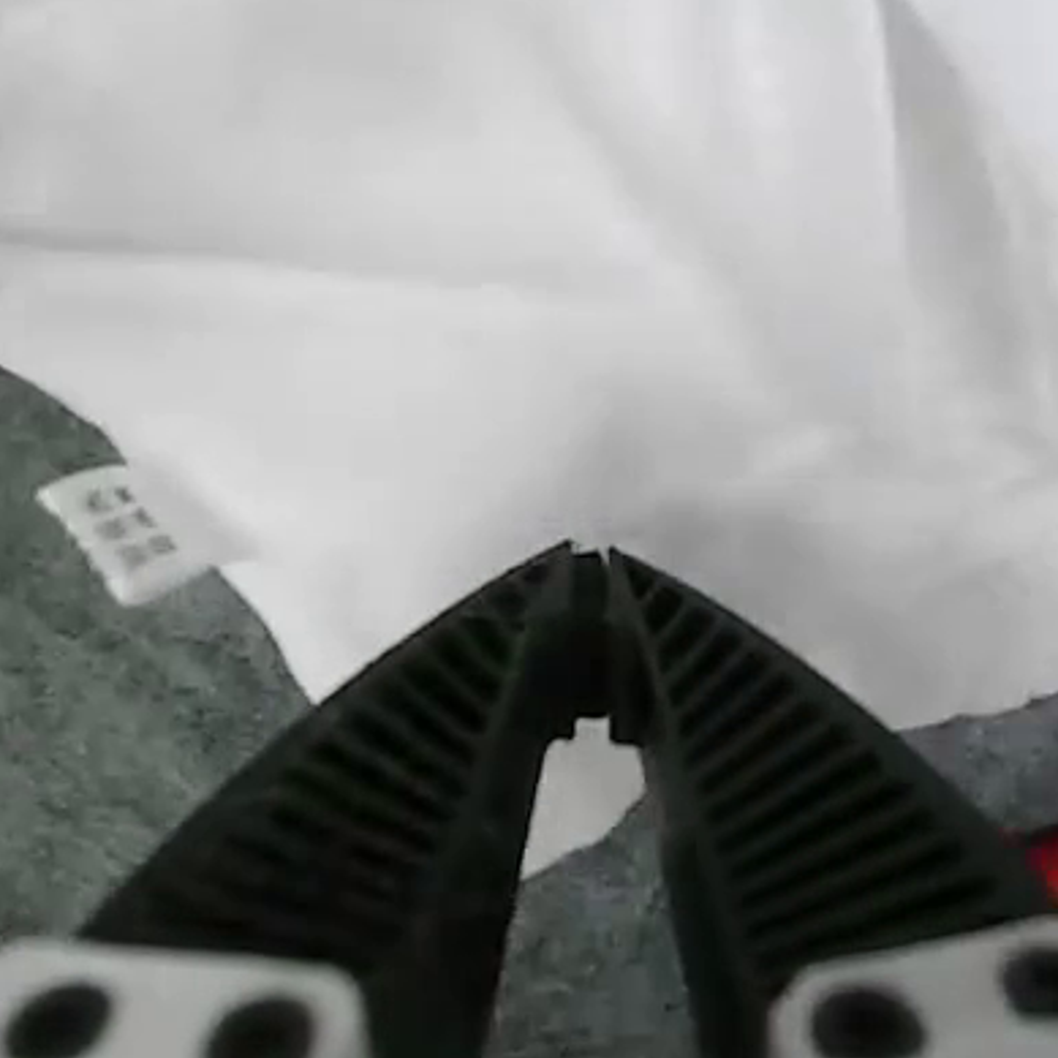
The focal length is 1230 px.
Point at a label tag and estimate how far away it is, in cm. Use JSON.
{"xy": [121, 520], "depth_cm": 17.5}
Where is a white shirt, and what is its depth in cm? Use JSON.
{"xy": [645, 137], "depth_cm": 13.7}
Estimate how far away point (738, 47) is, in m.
0.131
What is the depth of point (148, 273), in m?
0.155
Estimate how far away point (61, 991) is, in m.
0.073
